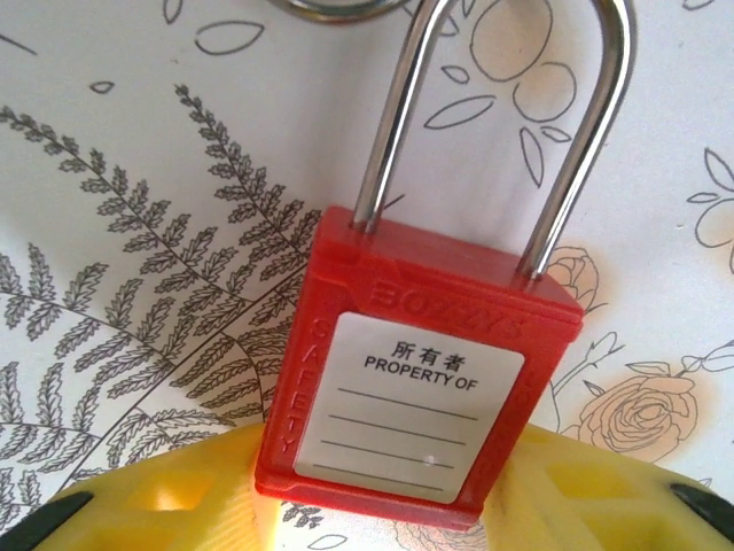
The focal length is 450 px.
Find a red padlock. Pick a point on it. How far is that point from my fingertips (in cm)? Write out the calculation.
Where the fingertips would meet: at (379, 439), depth ≈ 9.4 cm
Red padlock: at (419, 379), depth ≈ 6.7 cm
Ahead = object depth − fingertip depth = 6.7 − 9.4 = -2.7 cm
Right of the fingertips ≈ 0.5 cm
Down from the fingertips ≈ -1.9 cm
Distance = √(ahead² + right² + down²) = √((-2.7)² + 0.5² + (-1.9)²) = 3.3 cm
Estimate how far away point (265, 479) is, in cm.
7.3
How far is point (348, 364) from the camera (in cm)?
6.6
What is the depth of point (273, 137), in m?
0.069
